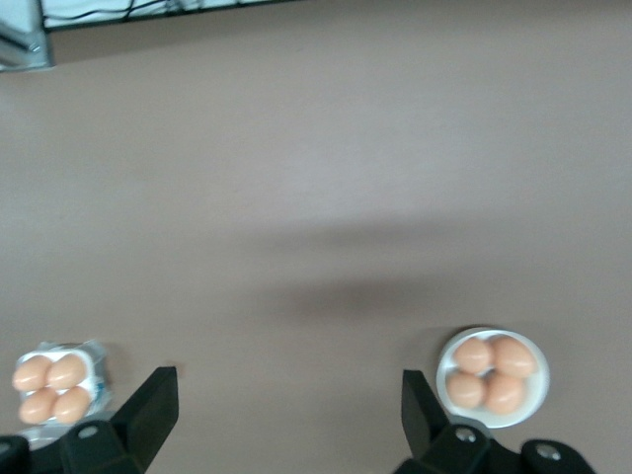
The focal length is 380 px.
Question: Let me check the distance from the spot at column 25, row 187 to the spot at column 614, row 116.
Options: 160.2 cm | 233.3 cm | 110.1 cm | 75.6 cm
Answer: 75.6 cm

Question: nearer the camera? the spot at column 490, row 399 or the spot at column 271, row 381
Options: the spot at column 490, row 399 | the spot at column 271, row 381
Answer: the spot at column 490, row 399

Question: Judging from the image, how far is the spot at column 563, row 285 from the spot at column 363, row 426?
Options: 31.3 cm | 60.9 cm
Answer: 31.3 cm

